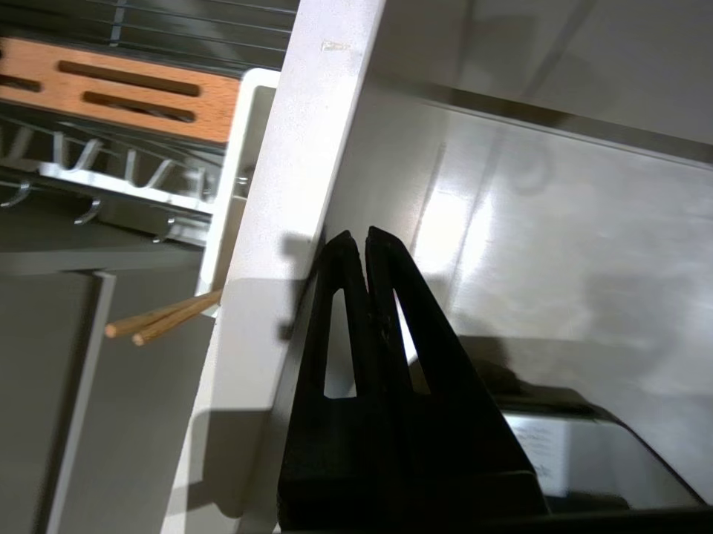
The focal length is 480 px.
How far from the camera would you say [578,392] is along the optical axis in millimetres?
844

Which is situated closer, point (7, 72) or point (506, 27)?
point (7, 72)

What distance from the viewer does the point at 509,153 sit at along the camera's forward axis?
84.0 cm

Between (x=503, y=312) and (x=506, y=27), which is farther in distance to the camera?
(x=503, y=312)

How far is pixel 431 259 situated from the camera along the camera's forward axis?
0.88 meters

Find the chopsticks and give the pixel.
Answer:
(163,320)

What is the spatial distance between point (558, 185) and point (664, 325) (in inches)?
11.23

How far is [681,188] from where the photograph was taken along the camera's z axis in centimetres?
80.3

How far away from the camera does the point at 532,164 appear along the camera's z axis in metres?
0.83

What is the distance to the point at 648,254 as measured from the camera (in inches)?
31.86

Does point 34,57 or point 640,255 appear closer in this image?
point 34,57

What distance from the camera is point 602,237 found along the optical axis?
0.82 meters

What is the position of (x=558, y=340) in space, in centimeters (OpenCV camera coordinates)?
(34.3, 12.6, 84.2)

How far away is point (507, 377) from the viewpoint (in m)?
0.87

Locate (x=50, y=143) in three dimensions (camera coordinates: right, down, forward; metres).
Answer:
(-0.258, -0.104, 0.388)

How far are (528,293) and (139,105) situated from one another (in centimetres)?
71.8

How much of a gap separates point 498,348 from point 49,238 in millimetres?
716

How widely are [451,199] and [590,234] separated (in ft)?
0.77
